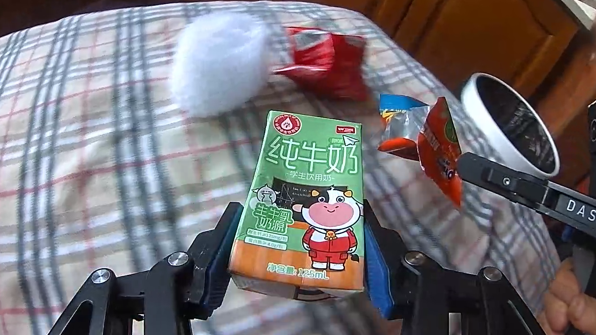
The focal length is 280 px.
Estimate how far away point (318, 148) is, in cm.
12.0
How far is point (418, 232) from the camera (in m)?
0.175
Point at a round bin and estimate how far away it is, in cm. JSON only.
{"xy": [512, 130], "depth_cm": 38.4}
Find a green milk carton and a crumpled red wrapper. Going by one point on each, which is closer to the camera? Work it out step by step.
Green milk carton: pixel (305, 197), depth ~ 10.3 cm
Crumpled red wrapper: pixel (327, 63), depth ~ 21.1 cm
Compare the depths: 10.3 < 21.1
Closer: green milk carton
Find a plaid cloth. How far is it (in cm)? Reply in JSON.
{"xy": [64, 157], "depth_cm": 13.3}
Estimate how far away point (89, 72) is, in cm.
18.3
